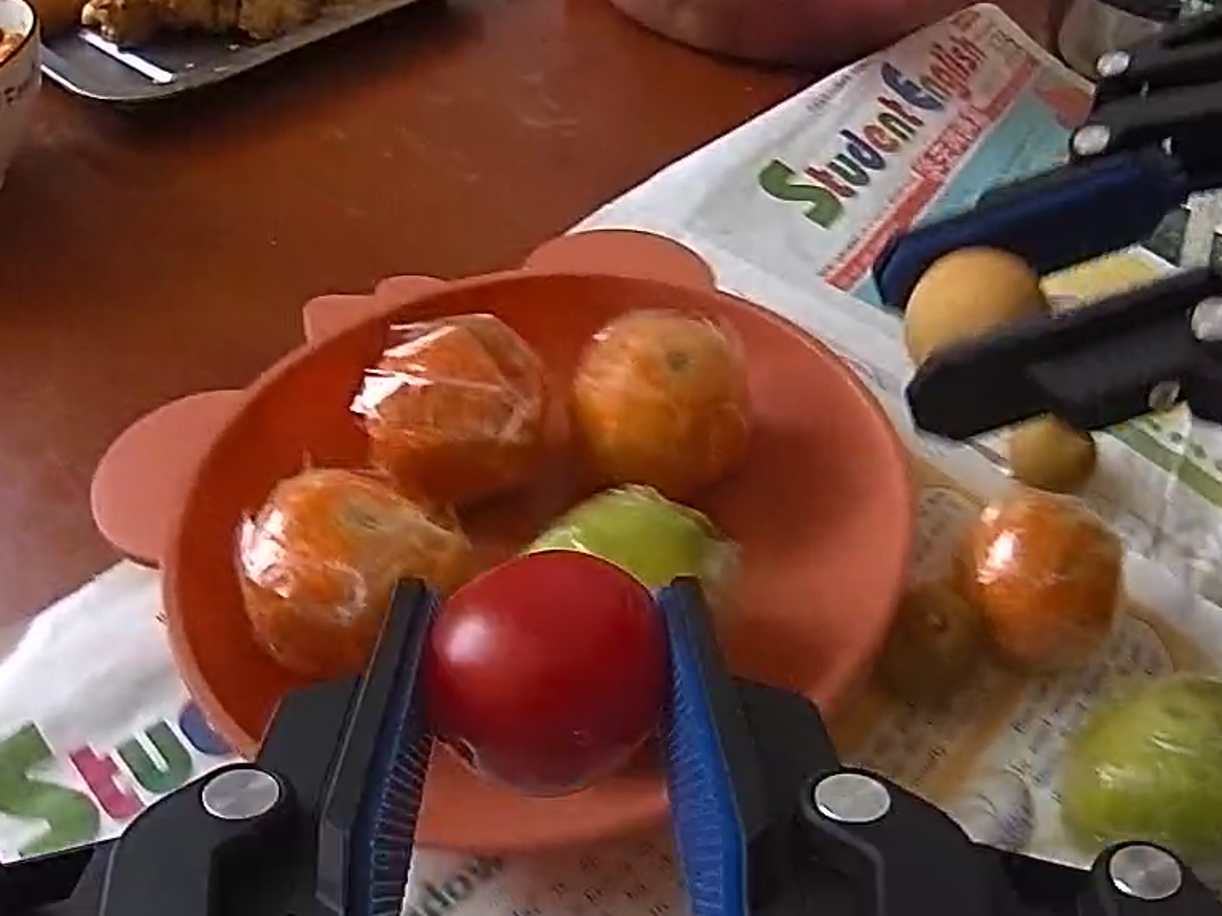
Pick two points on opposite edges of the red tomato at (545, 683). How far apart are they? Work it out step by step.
Real size ≈ 2.8 cm
Endpoints: (545, 553), (545, 794)
Size in the image = 794 - 553 = 241 px
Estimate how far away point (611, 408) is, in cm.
20.2
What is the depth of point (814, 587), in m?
0.197
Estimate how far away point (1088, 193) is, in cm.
15.0
